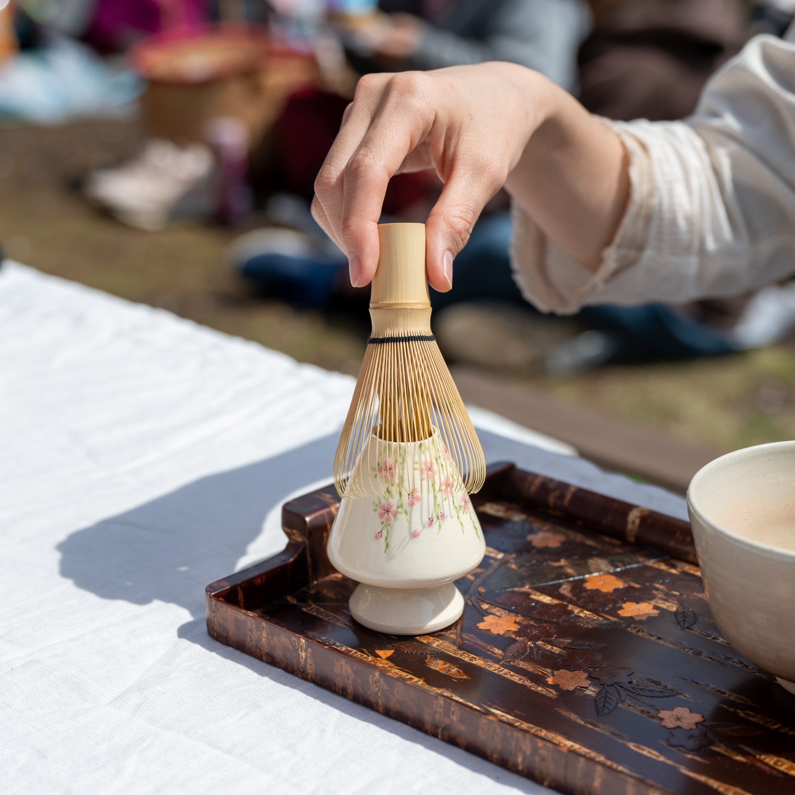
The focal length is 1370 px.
Question: Quick check: how far is the white sneaker seen at x=156, y=184 from the bamboo matcha whisk seen at x=403, y=381? A rough figure will do.
Answer: Taking depth into account, the white sneaker seen at x=156, y=184 and the bamboo matcha whisk seen at x=403, y=381 are 1777 mm apart.

Question: closer to camera: the white sneaker seen at x=156, y=184 or the whisk holder pedestal foot?
Answer: Of the white sneaker seen at x=156, y=184 and the whisk holder pedestal foot, the one in front from the camera's view is the whisk holder pedestal foot.

Question: Is the spot at x=280, y=284 or the ceramic whisk holder the nearer one?
Answer: In the comparison between the spot at x=280, y=284 and the ceramic whisk holder, the closer to the camera is the ceramic whisk holder.

